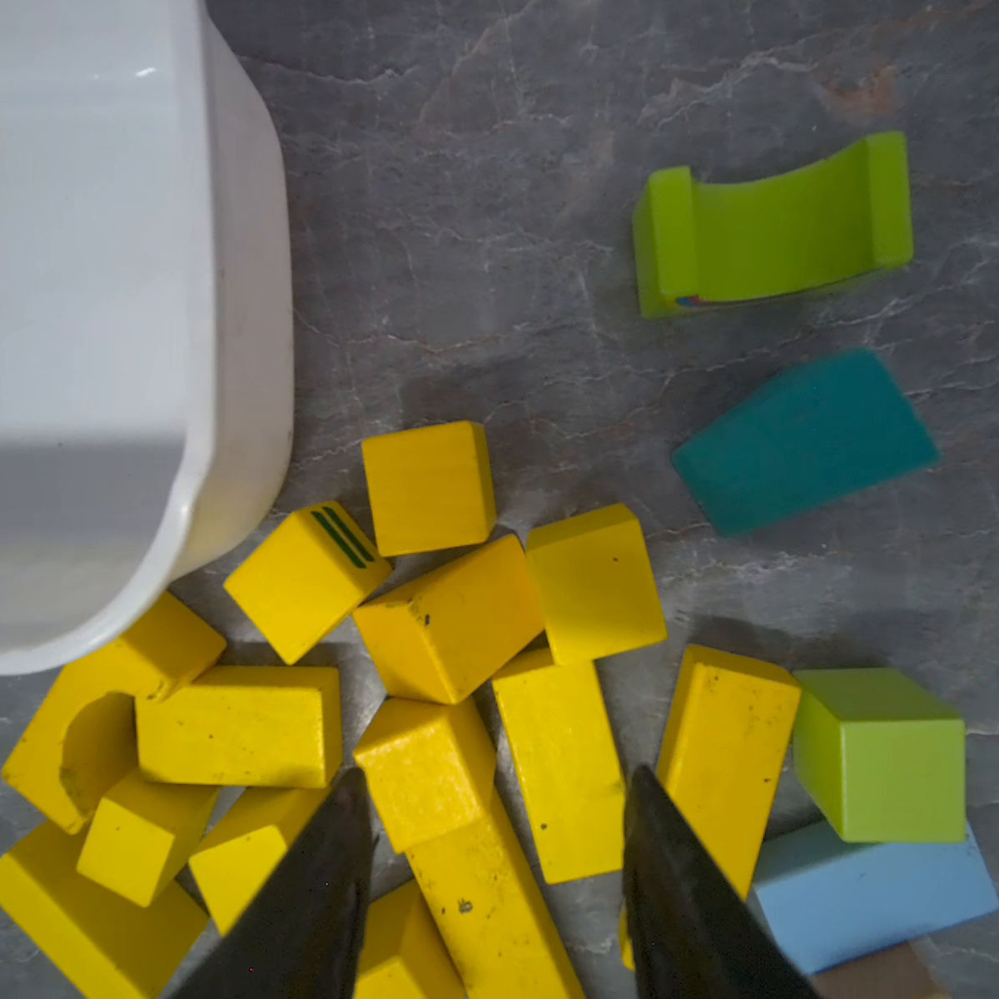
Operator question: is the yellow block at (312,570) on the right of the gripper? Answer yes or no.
no
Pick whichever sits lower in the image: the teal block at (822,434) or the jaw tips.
the jaw tips
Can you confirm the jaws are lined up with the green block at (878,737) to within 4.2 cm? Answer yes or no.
no
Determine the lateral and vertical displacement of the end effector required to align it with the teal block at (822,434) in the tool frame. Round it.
8 cm right / 4 cm up
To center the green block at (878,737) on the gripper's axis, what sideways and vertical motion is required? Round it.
10 cm right / 3 cm down
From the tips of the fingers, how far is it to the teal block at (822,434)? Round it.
about 11 cm
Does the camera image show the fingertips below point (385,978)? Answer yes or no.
no
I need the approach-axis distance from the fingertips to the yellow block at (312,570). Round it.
about 6 cm
